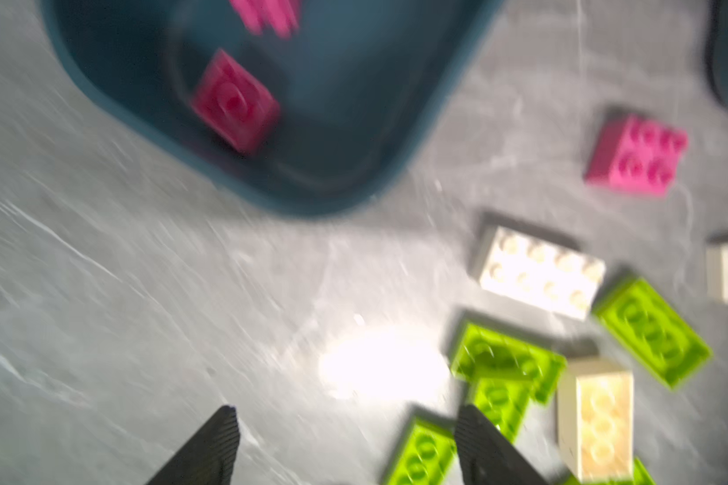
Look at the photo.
The horizontal offset in the image from the tool tip to the small pink lego at (639,150) is 6 in to the right.
Of the lime green oblong lego at (486,349) and the lime oblong brick at (633,310), the one closer to the gripper's fingertips is the lime green oblong lego.
In the gripper's forward direction, the gap from the tips to the small pink lego at (639,150) measures 4 in.
